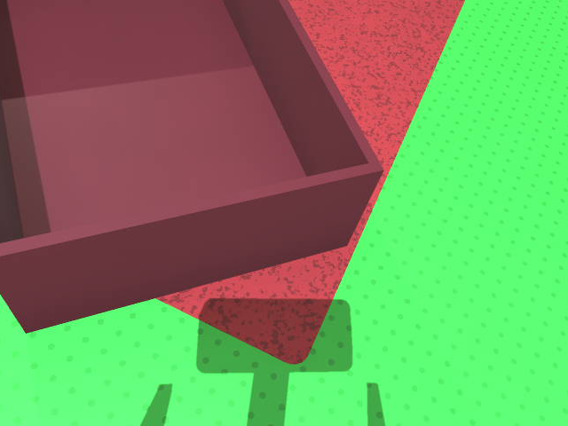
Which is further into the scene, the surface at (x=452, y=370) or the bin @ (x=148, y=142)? Of the surface at (x=452, y=370) and the bin @ (x=148, y=142), the more distant from the viewpoint is the bin @ (x=148, y=142).
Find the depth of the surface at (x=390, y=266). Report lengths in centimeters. Relative to the camera, the surface at (x=390, y=266) sits at a depth of 32 cm.
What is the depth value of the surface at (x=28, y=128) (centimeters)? The surface at (x=28, y=128) lies at roughly 33 cm from the camera.
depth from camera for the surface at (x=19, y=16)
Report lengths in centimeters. The camera is separated from the surface at (x=19, y=16) by 38 cm.
